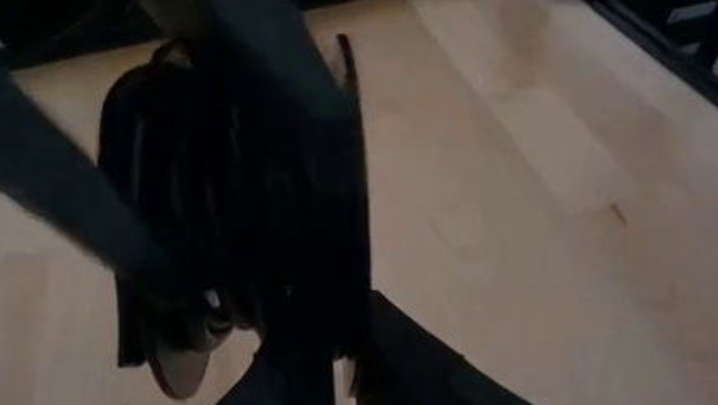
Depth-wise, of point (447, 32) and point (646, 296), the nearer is point (646, 296).
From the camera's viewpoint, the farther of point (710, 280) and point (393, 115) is point (393, 115).
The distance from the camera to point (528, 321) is 23.4 cm.
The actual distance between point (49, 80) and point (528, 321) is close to 35.7 cm.
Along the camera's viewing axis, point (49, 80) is 37.8 cm out.
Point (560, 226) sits 27.0 cm from the camera.
